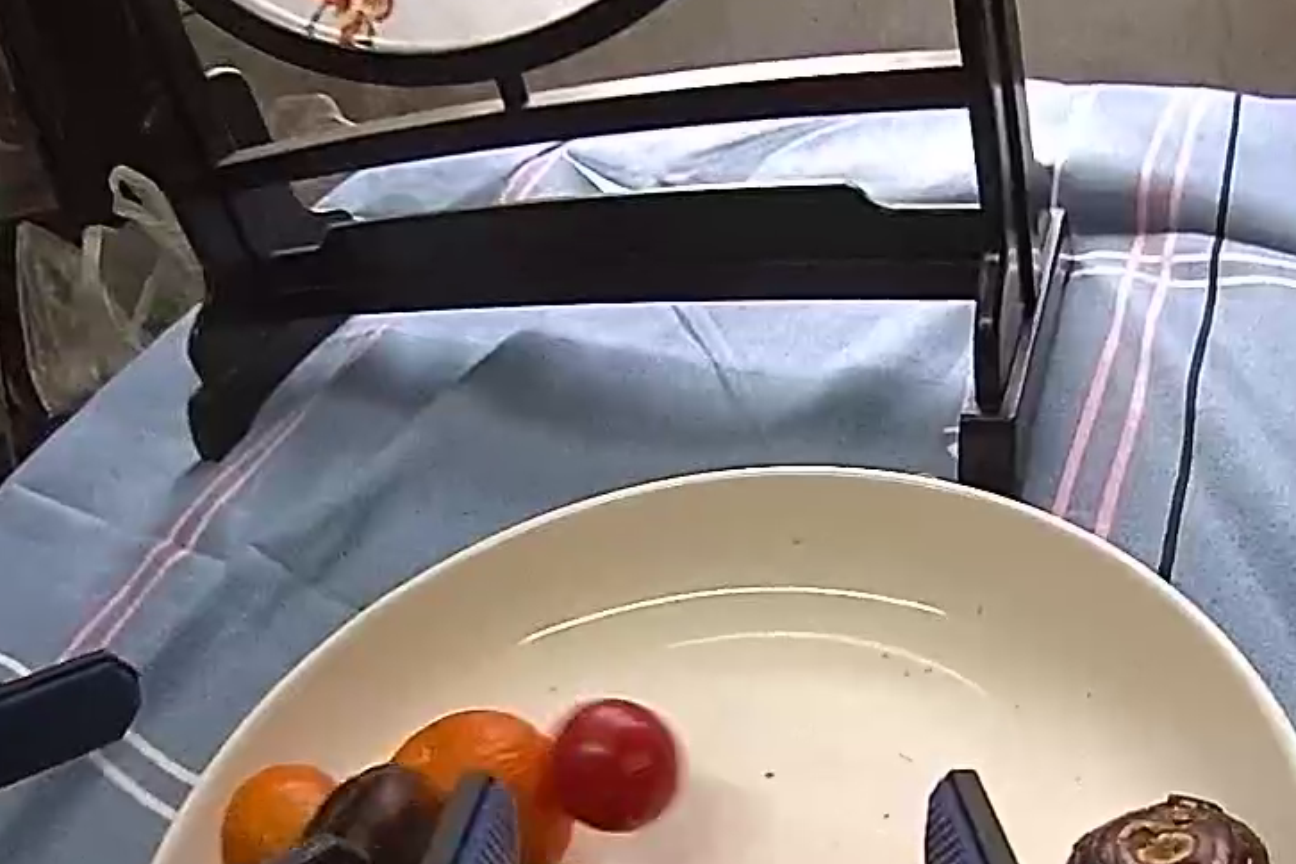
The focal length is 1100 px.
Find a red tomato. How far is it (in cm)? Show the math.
Position in the image: (613, 752)
Edges: (551, 744), (676, 786)
Apparent size = sqrt((676 - 551)^2 + (786 - 744)^2) = 132 px
True size ≈ 2.7 cm
Depth = focal length * true size / apparent size = 1100 * 2.7 / 132 = 22.5 cm
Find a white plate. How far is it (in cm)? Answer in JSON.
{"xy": [841, 639], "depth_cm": 27.4}
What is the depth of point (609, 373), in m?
0.415
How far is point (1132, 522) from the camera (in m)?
0.296
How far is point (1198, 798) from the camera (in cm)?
19.5
